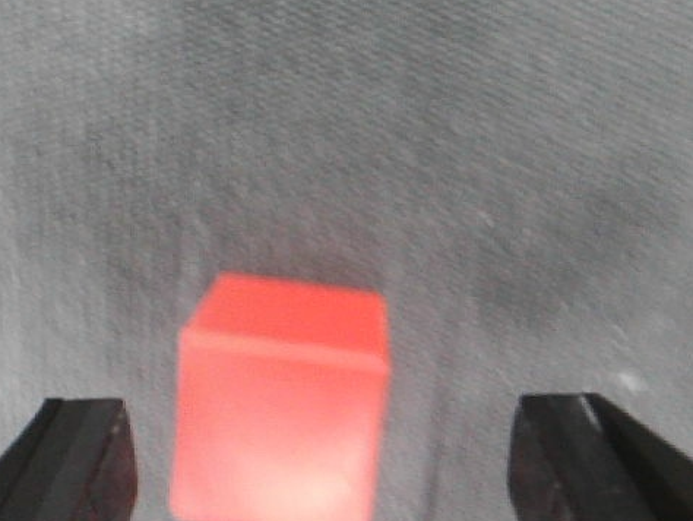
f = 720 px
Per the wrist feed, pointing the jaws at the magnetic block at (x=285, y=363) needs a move up.
